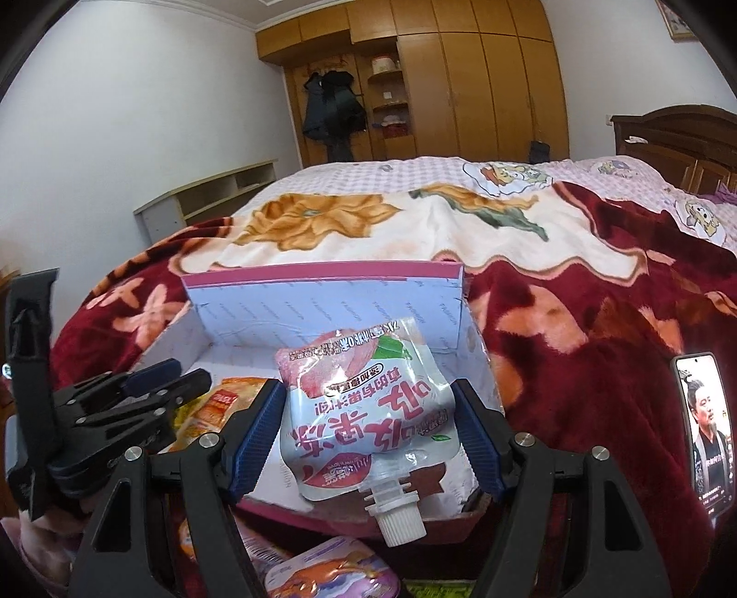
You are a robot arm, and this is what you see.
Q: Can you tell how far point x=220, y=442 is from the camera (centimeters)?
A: 6.9
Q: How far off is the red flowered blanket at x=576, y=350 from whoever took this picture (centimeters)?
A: 15.8
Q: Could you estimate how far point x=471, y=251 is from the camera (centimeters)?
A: 37.4
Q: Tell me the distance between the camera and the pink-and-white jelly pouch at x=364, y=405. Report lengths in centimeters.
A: 10.0
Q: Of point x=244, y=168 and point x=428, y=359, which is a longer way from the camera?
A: point x=244, y=168
